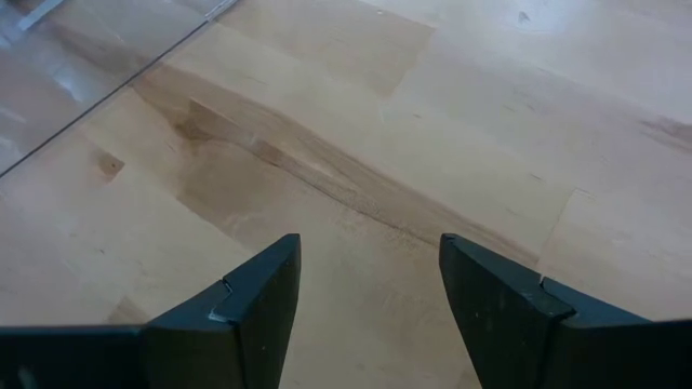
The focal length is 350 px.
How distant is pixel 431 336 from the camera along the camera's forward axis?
0.12 meters

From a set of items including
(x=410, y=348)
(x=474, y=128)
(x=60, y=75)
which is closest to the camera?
(x=410, y=348)

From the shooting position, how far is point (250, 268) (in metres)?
0.08

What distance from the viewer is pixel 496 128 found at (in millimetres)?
146

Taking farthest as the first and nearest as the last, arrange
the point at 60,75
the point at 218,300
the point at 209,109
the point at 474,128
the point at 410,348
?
the point at 60,75 → the point at 209,109 → the point at 474,128 → the point at 410,348 → the point at 218,300

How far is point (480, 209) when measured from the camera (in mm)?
137

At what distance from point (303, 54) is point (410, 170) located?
0.264 ft

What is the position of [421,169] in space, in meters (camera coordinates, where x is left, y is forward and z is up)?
(-0.032, 0.146, 0.010)

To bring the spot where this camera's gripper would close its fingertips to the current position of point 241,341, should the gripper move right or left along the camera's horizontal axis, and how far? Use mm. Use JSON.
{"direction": "left", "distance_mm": 28}

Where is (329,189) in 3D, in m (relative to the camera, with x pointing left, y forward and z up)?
(0.007, 0.149, 0.002)

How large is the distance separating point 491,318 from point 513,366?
0.034ft

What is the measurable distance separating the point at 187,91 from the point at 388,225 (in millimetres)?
122

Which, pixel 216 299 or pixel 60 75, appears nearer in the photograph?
pixel 216 299

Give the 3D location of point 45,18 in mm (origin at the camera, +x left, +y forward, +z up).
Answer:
(179, 209, 104)

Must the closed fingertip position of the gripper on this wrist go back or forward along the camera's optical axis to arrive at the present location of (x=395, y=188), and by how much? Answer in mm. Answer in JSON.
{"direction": "forward", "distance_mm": 36}

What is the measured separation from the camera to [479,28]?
0.16 meters

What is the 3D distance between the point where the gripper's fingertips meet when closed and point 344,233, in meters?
0.04

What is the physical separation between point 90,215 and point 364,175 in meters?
0.13

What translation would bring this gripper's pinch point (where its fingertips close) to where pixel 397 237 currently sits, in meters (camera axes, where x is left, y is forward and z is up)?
(-0.010, 0.029, 0.001)

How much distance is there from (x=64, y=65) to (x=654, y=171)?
288mm

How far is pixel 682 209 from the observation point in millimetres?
126

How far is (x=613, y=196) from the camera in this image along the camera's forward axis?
0.13 m

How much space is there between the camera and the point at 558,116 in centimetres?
14.4

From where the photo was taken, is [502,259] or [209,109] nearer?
[502,259]

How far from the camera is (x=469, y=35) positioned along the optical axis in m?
0.16

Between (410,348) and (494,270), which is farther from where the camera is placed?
(410,348)
